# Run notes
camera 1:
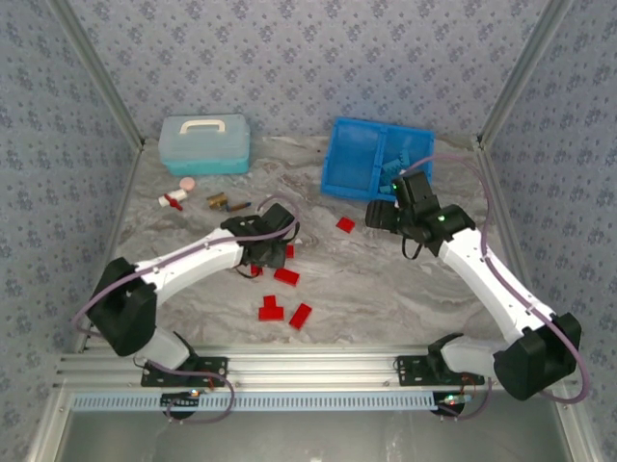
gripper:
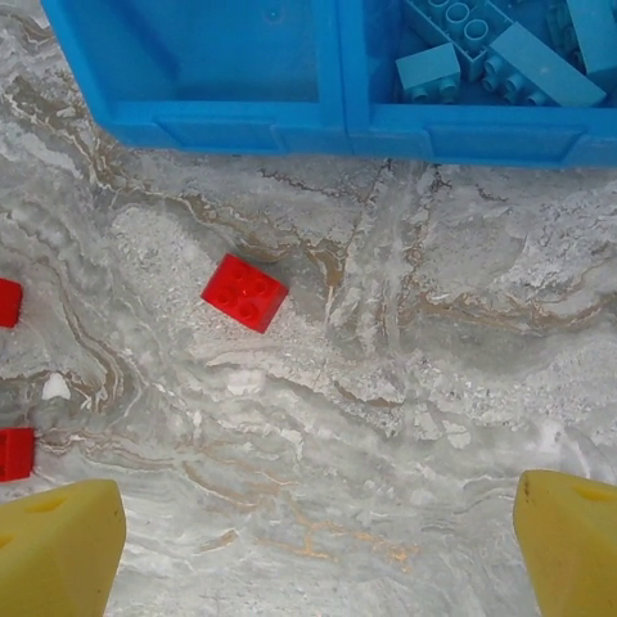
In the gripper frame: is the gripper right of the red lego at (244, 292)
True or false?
True.
